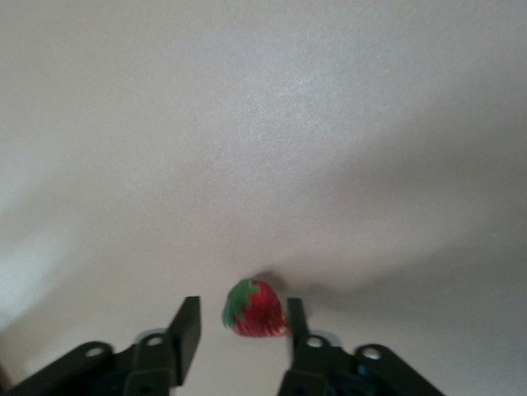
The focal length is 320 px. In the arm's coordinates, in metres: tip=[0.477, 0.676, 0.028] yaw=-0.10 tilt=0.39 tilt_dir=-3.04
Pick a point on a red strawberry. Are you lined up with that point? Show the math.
Red strawberry: at (253, 311)
Going straight down, the gripper lands at: (248, 311)
Gap right in the picture ≈ 0.002 m
Gap up in the picture ≈ -0.001 m
Picture right, in the arm's axes = (cos(yaw), sin(yaw)) = (cos(-0.10), sin(-0.10)) = (0.995, -0.100)
Picture up, in the arm's axes = (-sin(yaw), cos(yaw)) = (0.100, 0.995)
Move = gap right × picture right + gap up × picture up = 0.002 × (0.995, -0.100) + (-0.001) × (0.100, 0.995) = (0.002, -0.001) m
Target = tip + move = (0.477, 0.676) + (0.002, -0.001) = (0.479, 0.675) m
Distance to move = √(0.002² + (-0.001)²) = 0.002 m
Lined up (within 0.02 m)? 0.002 < 0.02, so yes
